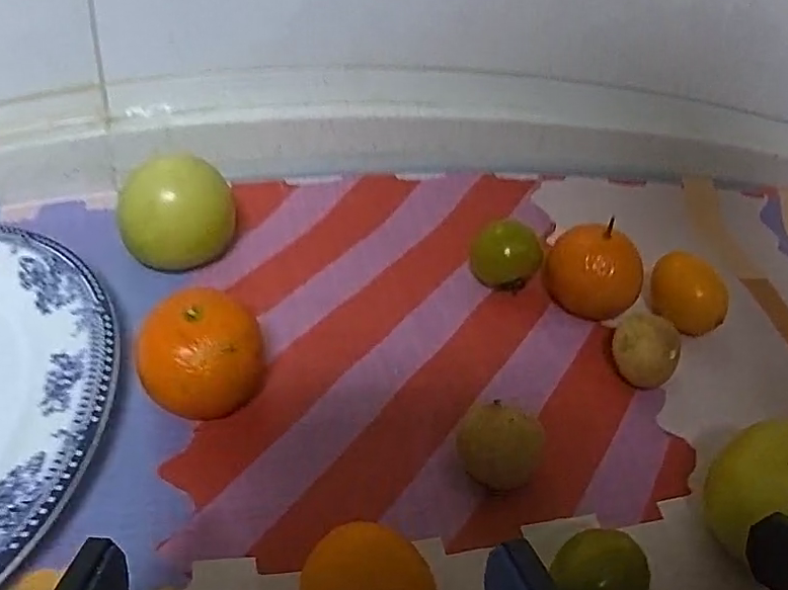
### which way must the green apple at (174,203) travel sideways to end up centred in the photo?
right

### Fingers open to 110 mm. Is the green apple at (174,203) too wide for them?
no

